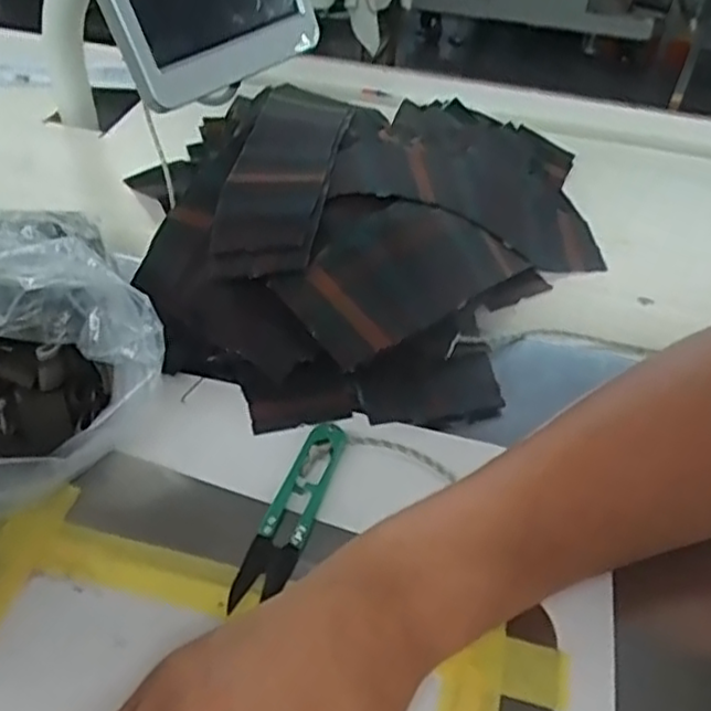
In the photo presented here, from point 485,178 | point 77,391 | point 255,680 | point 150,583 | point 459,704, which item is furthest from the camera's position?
point 485,178

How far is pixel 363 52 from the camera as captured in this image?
215.8cm

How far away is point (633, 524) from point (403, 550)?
9.3 cm

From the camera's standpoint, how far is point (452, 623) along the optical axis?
27.3cm

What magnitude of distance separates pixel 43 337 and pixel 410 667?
228 mm

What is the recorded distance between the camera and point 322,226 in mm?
410

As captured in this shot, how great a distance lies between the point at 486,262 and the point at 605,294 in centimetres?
9.9

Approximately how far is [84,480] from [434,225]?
0.783 feet

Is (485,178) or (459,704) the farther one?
(485,178)

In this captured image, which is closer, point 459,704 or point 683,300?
point 459,704

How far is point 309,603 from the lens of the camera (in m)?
0.273

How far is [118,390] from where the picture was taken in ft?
1.223

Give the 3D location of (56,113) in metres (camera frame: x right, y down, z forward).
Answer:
(-0.256, -0.208, 0.637)

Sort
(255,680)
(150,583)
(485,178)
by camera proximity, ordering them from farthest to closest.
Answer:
(485,178)
(150,583)
(255,680)

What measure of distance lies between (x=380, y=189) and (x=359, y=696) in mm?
279

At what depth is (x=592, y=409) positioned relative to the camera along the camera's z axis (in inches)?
12.47

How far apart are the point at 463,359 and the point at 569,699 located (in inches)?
7.09

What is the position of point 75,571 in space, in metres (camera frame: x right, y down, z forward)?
(-0.124, 0.095, 0.328)

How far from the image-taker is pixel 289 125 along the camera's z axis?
50.3cm

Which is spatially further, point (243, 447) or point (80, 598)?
point (243, 447)

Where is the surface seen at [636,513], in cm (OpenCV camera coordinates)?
(11.0, 6.2, 29.0)

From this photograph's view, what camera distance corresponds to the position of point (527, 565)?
281mm

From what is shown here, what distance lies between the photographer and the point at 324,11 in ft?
7.274
